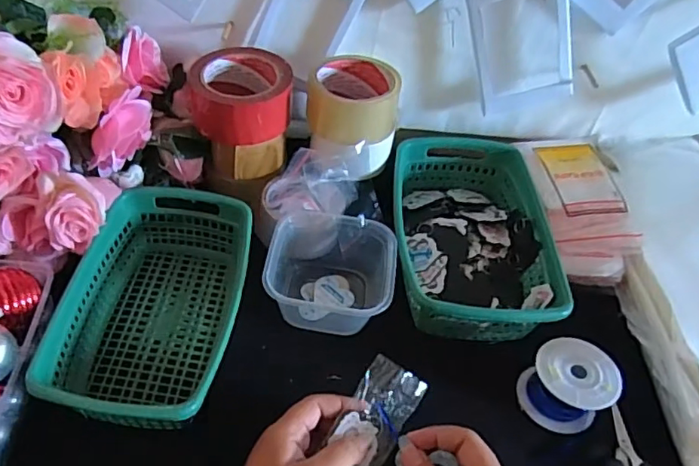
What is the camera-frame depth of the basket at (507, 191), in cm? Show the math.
Edges: (486, 139), (486, 342)
Physical size across the view ≈ 21.1 cm
Size in the image = 342 - 139 = 203 px
Focal length ≈ 560 px
Distance from the camera = focal length * physical size / size in the image = 560 * 21.1 / 203 = 58.2 cm
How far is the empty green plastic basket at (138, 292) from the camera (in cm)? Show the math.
Edges: (190, 188), (102, 420)
Physical size across the view ≈ 23.1 cm
Size in the image = sqrt((190 - 102)^2 + (420 - 188)^2) = 248 px
Distance from the camera = focal length * physical size / size in the image = 560 * 23.1 / 248 = 52.2 cm
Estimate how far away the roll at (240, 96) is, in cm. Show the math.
Edges: (186, 86), (293, 86)
Physical size across the view ≈ 11.1 cm
Size in the image = 293 - 186 = 107 px
Distance from the camera = focal length * physical size / size in the image = 560 * 11.1 / 107 = 58.1 cm
